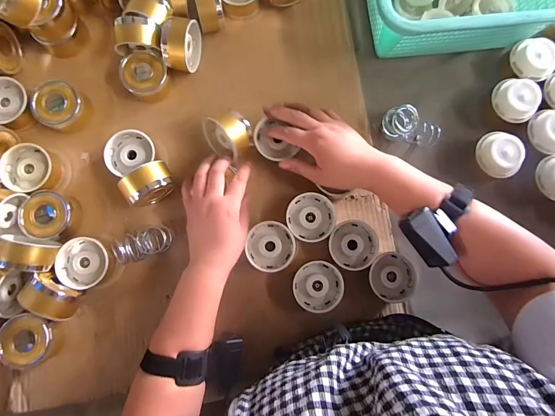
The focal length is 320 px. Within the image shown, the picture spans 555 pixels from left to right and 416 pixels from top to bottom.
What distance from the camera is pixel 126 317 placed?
0.456 m

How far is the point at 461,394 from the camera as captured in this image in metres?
0.227

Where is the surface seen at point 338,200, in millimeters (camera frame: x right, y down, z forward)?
(90, -11, 469)

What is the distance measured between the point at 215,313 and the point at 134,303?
0.456ft

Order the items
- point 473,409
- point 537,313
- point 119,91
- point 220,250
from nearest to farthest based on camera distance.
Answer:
1. point 473,409
2. point 537,313
3. point 220,250
4. point 119,91

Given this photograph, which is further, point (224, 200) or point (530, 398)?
point (224, 200)

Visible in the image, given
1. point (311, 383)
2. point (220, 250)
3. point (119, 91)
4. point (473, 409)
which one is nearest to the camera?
point (473, 409)

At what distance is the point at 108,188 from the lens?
46.3cm

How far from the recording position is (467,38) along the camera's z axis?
0.429m

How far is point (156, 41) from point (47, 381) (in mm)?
484

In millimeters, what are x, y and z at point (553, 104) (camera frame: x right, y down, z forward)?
(396, -148, 455)

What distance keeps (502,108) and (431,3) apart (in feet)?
0.633

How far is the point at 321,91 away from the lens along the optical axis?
1.590ft

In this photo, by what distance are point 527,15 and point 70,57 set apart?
62.3 cm

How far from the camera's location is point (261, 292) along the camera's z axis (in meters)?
0.438

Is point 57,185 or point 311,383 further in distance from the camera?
point 57,185

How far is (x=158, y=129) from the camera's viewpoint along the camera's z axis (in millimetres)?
474

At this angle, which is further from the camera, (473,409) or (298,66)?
(298,66)

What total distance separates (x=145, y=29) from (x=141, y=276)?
13.37 inches

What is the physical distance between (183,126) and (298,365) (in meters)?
0.365

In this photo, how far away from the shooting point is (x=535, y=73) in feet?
1.482

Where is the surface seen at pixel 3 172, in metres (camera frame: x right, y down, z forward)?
(-0.374, -0.049, 0.433)

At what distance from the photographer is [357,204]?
470mm
